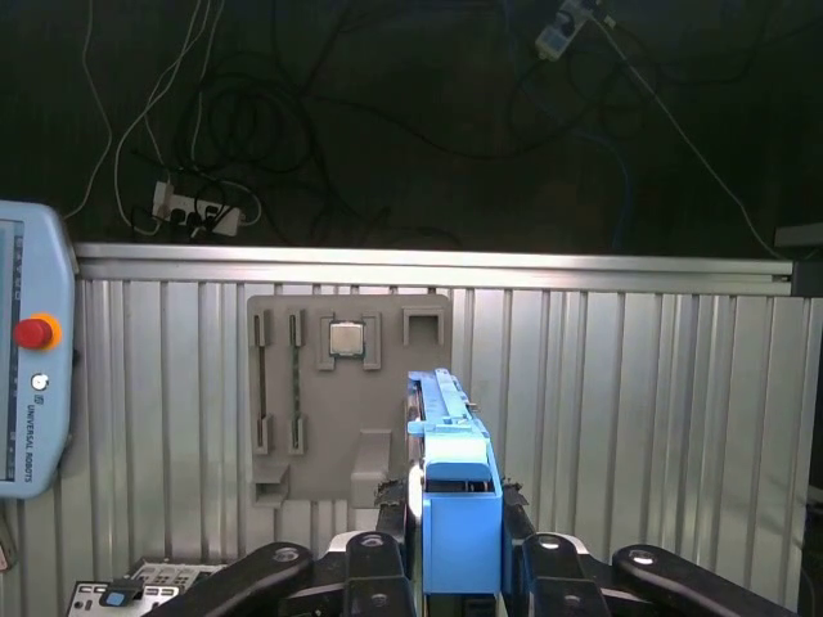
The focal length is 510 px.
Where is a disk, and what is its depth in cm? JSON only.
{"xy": [453, 469], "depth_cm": 13.5}
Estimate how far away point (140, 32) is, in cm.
130.8
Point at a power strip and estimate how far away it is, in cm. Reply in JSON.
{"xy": [194, 207], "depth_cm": 131.4}
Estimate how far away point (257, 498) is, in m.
0.503
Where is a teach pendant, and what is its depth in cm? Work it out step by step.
Pixel: (26, 361)
Edges: (37, 205), (37, 494)
Apparent size = 494 − 205 = 289 px
Actual size ≈ 28.7 cm
Distance from the camera = focal length × actual size / apparent size = 510 × 28.7 / 289 = 50.6 cm
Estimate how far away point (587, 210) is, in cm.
135.1
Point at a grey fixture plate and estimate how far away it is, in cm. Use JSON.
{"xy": [349, 400], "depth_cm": 52.7}
